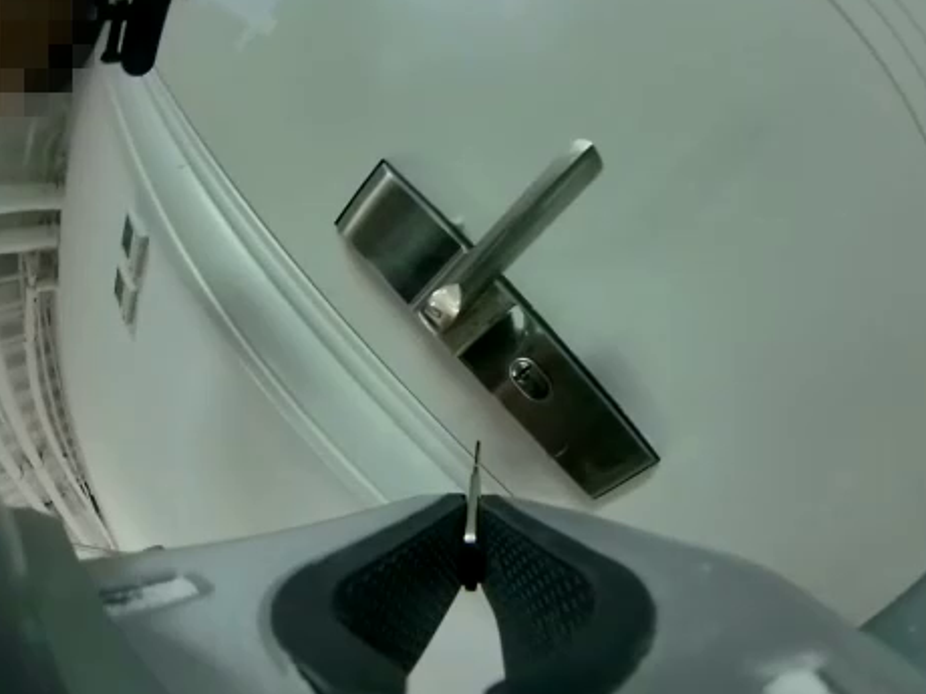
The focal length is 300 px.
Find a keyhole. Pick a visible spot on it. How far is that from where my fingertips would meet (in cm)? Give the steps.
Where the fingertips would meet: pixel (456, 482), depth ≈ 10.7 cm
Keyhole: pixel (528, 377), depth ≈ 22.0 cm
Forward = object depth - fingertip depth = 22.0 - 10.7 = 11.3 cm
Right of the fingertips ≈ 4.6 cm
Down from the fingertips ≈ -2.6 cm
Total distance = √(forward² + right² + down²) = √(11.3² + 4.6² + (-2.6)²) = 12.5 cm
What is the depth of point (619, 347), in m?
0.21
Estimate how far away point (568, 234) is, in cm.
19.6
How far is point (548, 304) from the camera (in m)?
0.21
